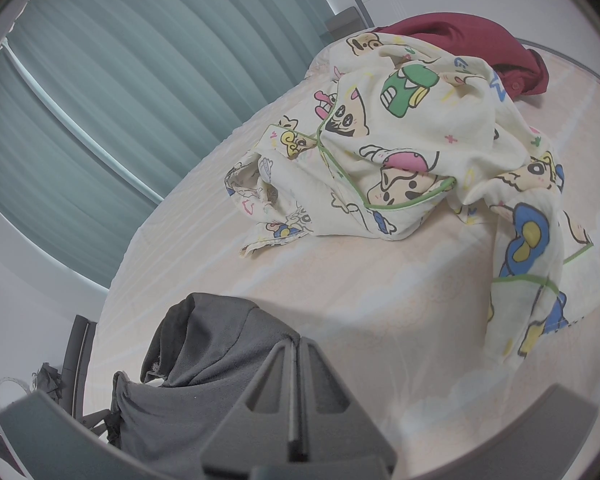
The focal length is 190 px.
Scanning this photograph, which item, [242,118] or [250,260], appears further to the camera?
[242,118]

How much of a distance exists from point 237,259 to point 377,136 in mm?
193

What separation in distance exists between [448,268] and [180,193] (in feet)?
2.919

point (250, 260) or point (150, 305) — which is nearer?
point (250, 260)

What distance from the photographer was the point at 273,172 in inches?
6.64

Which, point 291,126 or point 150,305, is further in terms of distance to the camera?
point 150,305

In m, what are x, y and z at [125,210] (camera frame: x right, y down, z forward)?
(-1.435, -0.258, 1.161)

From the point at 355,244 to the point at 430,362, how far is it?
99mm

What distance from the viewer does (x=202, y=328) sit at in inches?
6.39

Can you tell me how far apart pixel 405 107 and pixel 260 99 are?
1.294 m

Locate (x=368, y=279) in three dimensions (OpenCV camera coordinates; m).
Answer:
(0.049, 0.028, 0.129)

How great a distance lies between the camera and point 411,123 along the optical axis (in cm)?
9.7

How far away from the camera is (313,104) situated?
179 millimetres

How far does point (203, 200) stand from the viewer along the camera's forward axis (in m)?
0.436

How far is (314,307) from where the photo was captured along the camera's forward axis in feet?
0.454

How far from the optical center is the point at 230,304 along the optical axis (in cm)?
16.1

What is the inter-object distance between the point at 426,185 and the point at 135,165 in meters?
1.625

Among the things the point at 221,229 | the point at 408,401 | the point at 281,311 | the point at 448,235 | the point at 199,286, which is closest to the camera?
the point at 408,401

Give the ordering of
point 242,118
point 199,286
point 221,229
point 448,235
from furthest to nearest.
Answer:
point 242,118 > point 221,229 > point 199,286 > point 448,235

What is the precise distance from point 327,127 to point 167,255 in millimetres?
440

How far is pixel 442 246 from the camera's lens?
0.112m

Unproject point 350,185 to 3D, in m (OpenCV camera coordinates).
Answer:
(0.036, -0.038, 0.128)

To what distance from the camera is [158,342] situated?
151 mm
